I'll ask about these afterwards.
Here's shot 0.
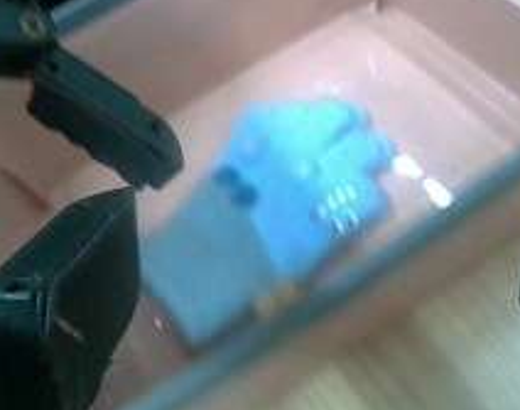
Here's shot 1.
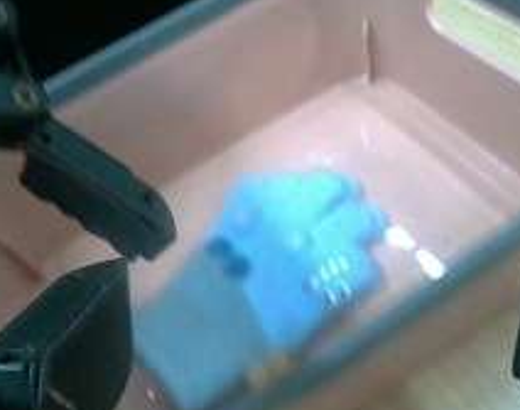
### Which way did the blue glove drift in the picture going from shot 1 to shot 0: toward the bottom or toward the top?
toward the top

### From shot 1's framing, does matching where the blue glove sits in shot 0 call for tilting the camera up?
no

